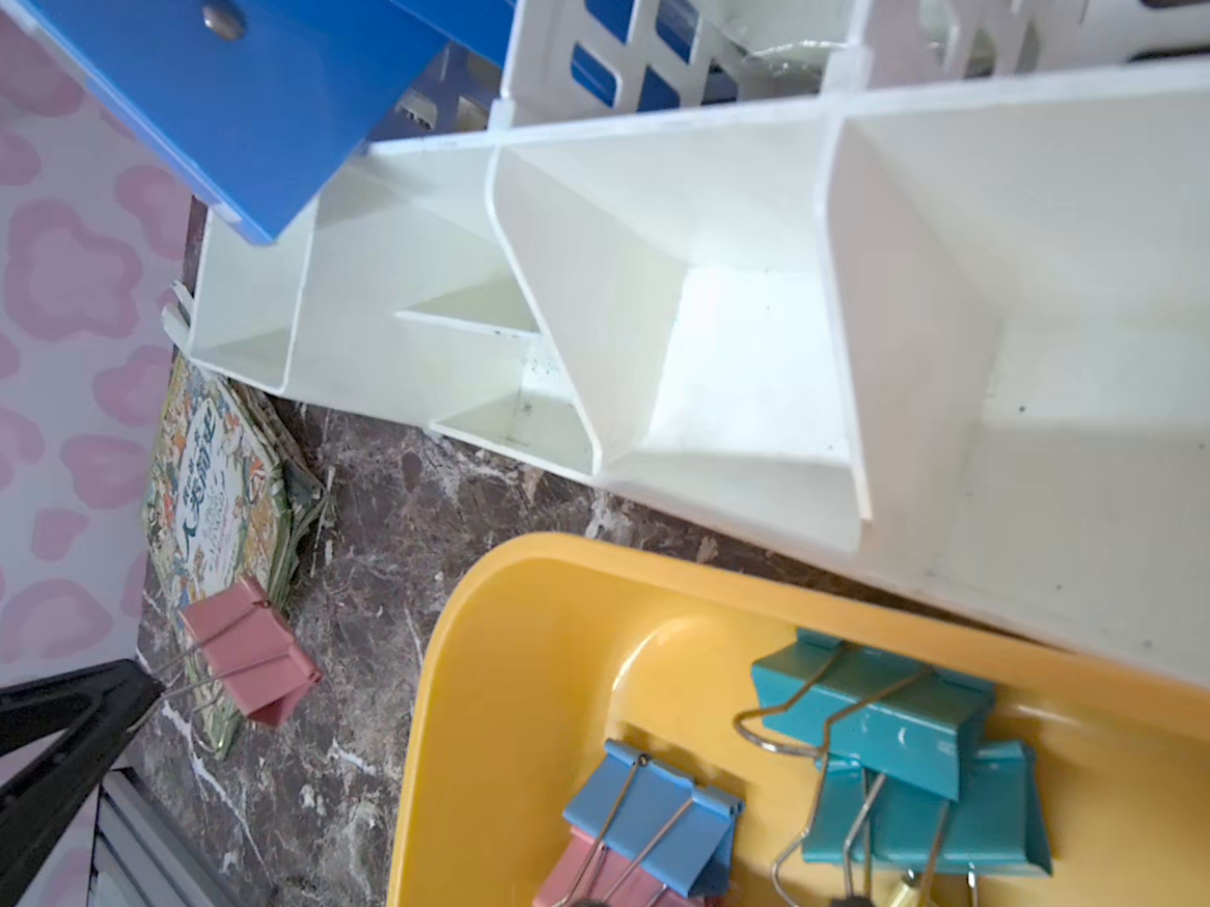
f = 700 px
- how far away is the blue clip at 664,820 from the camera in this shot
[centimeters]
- 20 centimeters
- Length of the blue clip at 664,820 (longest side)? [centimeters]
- 5 centimeters
